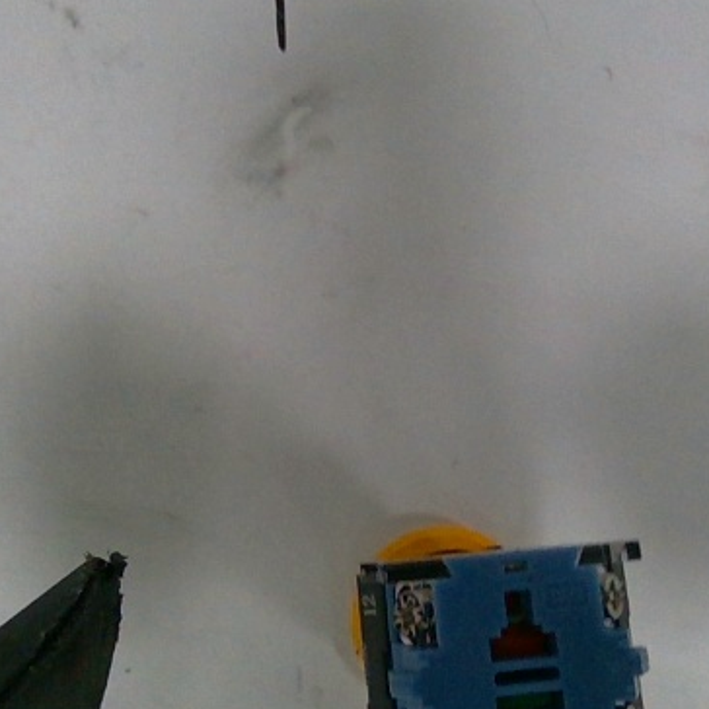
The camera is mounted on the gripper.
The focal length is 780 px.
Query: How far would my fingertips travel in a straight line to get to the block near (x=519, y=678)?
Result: 0.018 m.
